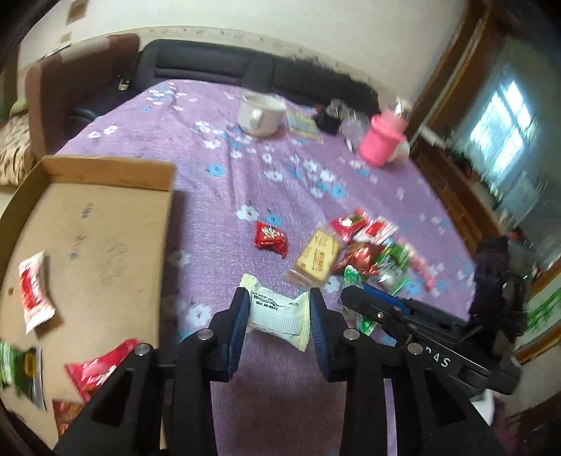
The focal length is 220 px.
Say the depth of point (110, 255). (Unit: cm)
~15.0 cm
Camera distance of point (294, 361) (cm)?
~15.9 cm
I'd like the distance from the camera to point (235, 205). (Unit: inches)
~9.6 in
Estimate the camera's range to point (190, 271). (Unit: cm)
~17.8 cm
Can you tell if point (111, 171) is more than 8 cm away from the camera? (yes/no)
yes
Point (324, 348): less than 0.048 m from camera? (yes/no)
no
